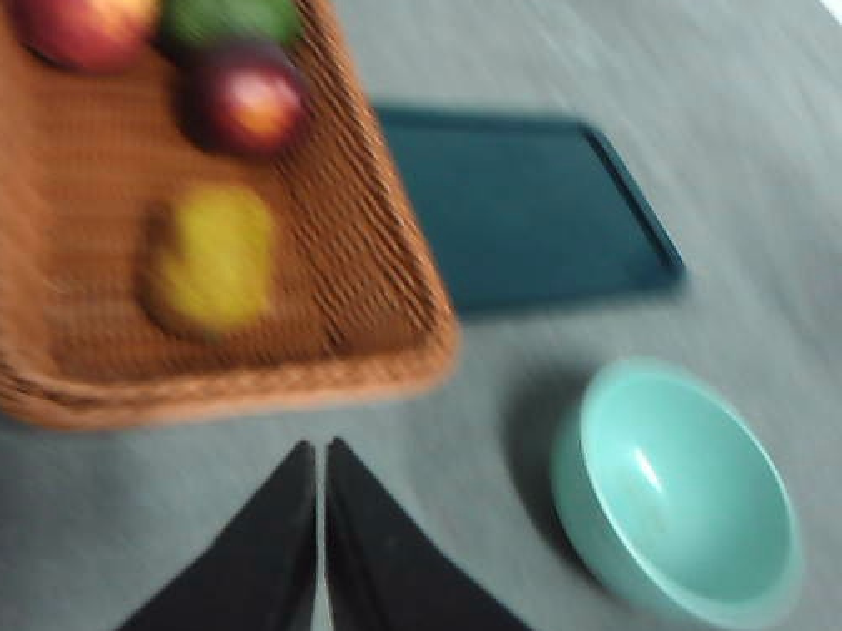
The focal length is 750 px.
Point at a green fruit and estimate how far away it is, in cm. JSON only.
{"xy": [218, 0], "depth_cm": 39.7}
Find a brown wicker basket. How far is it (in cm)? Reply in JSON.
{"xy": [67, 158], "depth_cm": 36.5}
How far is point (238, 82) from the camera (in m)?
0.368
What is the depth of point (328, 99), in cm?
40.2
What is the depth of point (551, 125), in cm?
56.7
